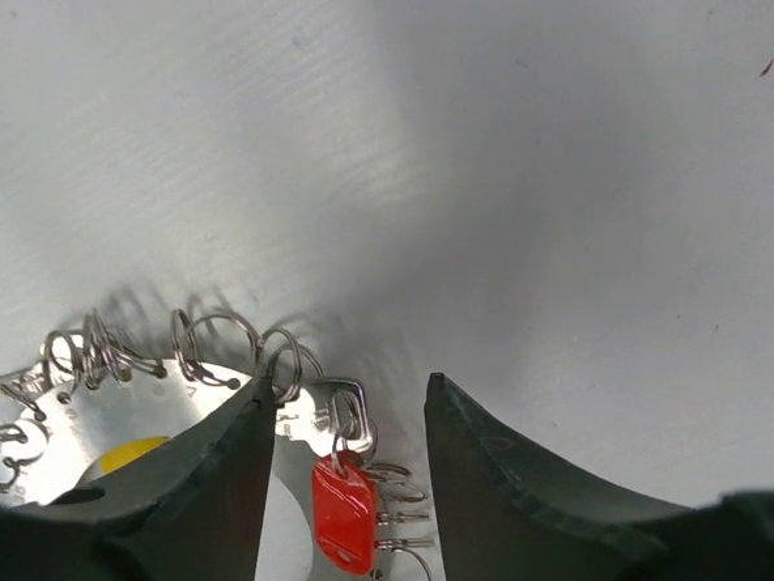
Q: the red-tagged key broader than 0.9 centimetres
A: Yes
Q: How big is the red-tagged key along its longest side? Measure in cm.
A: 3.9 centimetres
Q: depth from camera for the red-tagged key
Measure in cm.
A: 16.8 centimetres
